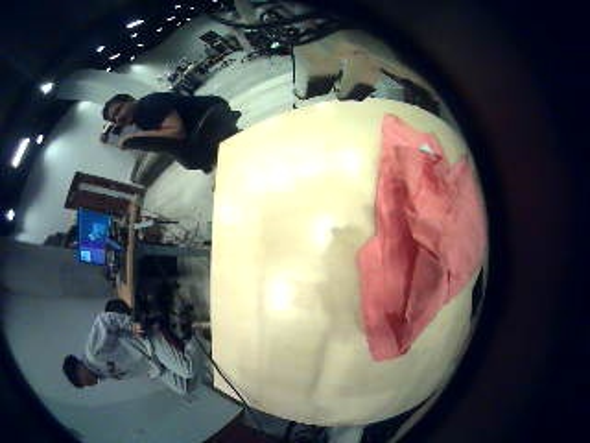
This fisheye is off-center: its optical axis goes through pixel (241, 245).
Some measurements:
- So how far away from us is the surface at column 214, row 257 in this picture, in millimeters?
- 336 mm
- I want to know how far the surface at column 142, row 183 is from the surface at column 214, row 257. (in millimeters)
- 4405 mm
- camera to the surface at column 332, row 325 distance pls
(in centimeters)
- 17.4 cm
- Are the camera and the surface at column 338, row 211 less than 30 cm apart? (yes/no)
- Yes
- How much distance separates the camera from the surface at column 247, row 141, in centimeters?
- 30.8 cm
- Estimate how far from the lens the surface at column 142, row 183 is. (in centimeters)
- 323.6 cm
